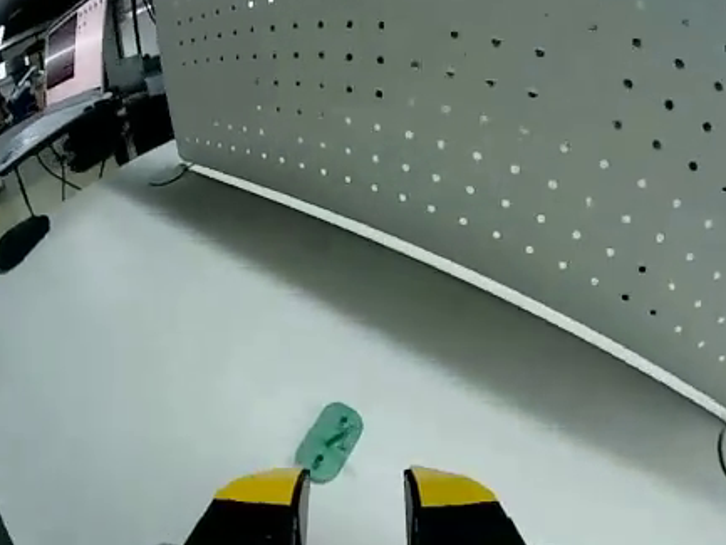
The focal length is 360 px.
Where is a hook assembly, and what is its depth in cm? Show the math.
Position in the image: (331, 440)
Edge pixels: (308, 429), (349, 456)
Apparent span = sqrt((349 - 308)^2 + (456 - 429)^2) = 49 px
True span ≈ 2.5 cm
Distance from the camera = focal length * true span / apparent span = 360 * 2.5 / 49 = 18.4 cm
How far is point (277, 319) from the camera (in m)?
0.242
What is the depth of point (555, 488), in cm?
15.5
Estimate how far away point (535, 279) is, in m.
0.230
